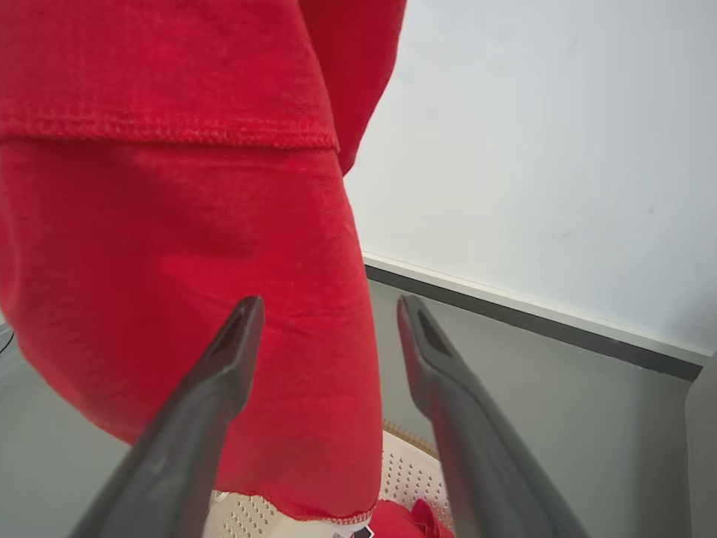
What depth would a depth sensor at the camera report for point (514, 352)? Tell me briefly.
The z-distance from the camera to point (514, 352) is 661 millimetres.
I'm trying to figure out if point (359, 403) or point (594, 276) is closer to the camera. Which? Tell me briefly.
Weighing point (359, 403) against point (594, 276) for camera distance, the nearer is point (359, 403).
How much larger is the depth of point (714, 472) than that of point (265, 140)? Tell me briefly.
Behind point (265, 140), at a greater camera distance, sits point (714, 472), by 248 millimetres.
Is the camera more than 240 millimetres away from point (688, 196)?
yes
